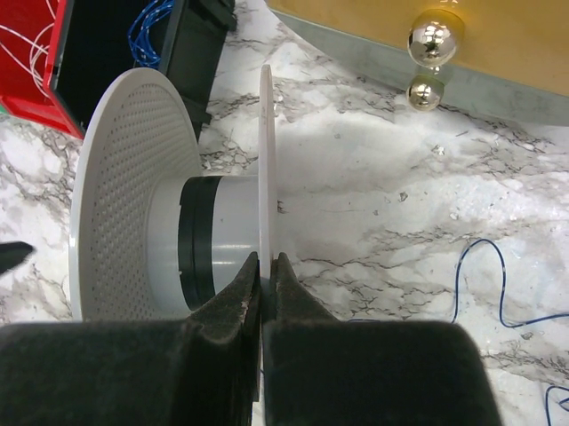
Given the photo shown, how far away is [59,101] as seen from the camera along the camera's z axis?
0.311m

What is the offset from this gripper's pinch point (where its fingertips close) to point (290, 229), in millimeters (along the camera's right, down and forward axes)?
(9, -7, 169)

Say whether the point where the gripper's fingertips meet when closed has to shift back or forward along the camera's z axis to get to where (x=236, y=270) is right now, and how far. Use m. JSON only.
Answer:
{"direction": "forward", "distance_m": 0.020}

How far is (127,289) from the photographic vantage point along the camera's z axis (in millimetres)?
149

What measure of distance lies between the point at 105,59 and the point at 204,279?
0.924ft

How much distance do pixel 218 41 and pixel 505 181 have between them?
0.274 metres

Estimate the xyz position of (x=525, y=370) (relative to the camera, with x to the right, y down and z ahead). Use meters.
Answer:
(0.180, 0.117, 0.259)

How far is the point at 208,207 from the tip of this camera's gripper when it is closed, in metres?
0.047

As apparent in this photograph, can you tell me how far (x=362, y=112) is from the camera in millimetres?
293

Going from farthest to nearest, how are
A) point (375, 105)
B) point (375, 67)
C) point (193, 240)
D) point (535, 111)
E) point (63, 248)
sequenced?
point (63, 248) > point (375, 105) > point (375, 67) > point (535, 111) > point (193, 240)

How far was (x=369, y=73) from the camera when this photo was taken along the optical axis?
257 mm

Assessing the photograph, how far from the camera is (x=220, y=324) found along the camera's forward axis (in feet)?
0.251

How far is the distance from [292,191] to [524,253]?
18.8 cm

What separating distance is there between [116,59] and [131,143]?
253mm

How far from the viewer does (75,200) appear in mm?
117

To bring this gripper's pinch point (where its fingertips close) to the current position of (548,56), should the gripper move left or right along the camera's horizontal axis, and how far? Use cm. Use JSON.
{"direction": "right", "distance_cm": 11.2}

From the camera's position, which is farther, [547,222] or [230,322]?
[547,222]

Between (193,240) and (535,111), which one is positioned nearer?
(193,240)

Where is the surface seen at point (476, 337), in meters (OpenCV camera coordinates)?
(0.148, 0.096, 0.270)

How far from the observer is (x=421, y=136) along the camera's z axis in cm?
27.8

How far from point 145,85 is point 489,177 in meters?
0.245

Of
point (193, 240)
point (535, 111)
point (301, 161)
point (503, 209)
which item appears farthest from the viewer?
point (301, 161)

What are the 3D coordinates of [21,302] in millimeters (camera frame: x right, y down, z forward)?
(-341, 111, 441)

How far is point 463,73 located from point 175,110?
6.38 inches

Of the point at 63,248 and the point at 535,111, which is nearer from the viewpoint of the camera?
the point at 535,111

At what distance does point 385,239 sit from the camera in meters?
0.290

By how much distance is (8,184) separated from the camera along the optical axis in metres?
0.443
